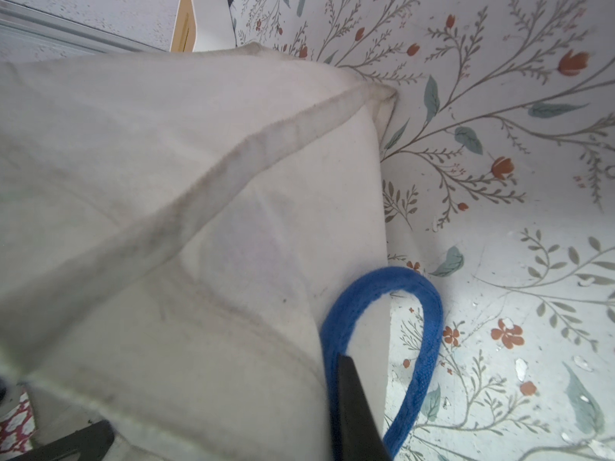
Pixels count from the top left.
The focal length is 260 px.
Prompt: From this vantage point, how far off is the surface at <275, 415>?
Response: The camera is 7.8 cm from the surface at <275, 415>.

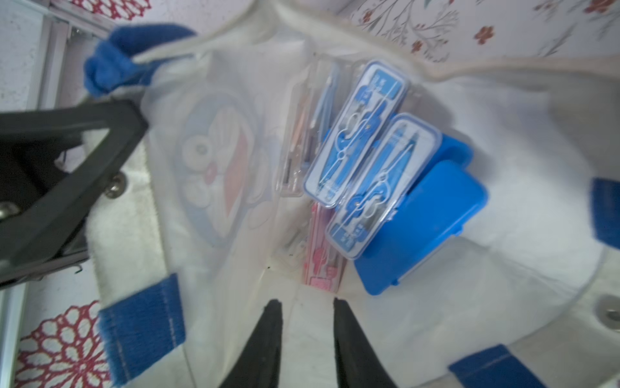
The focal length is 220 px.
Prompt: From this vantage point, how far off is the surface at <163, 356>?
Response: The camera is 13.0 cm from the surface at <163, 356>.

